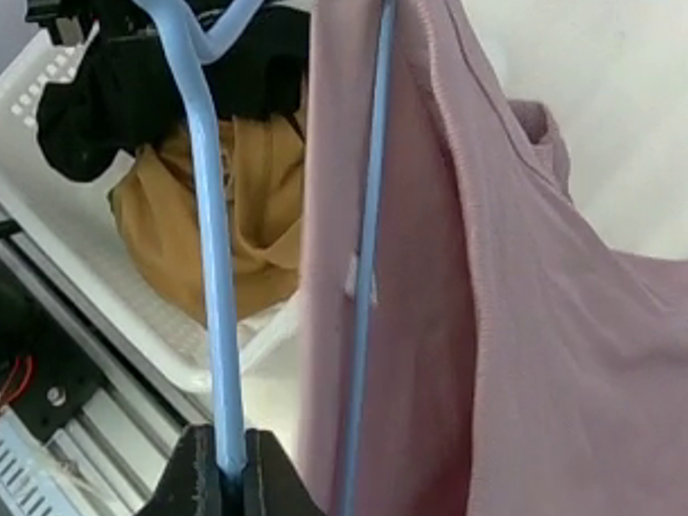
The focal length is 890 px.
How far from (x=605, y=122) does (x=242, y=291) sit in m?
0.252

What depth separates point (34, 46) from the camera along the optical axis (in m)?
0.690

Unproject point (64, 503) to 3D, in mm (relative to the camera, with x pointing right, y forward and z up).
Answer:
(-196, 592, -172)

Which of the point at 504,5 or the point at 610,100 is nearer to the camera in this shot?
the point at 610,100

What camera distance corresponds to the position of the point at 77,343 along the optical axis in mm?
647

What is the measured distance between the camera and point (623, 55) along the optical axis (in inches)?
23.60

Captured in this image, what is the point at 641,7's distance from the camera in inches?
24.06

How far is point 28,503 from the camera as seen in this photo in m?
0.604

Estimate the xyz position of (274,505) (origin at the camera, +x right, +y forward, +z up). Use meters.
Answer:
(-0.008, 0.099, -0.028)

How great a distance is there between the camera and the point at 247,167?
0.528 meters

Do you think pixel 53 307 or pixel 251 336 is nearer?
pixel 251 336

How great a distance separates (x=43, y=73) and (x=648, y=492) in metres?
0.524

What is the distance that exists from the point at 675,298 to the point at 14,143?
1.601 ft

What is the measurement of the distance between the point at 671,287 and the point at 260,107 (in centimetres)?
24.9

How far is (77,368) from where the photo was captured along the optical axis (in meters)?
0.632

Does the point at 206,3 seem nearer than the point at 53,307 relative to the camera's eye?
Yes

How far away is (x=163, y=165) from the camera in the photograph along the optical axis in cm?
55.3

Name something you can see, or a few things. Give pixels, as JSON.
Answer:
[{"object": "blue hanger", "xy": [192, 109]}]
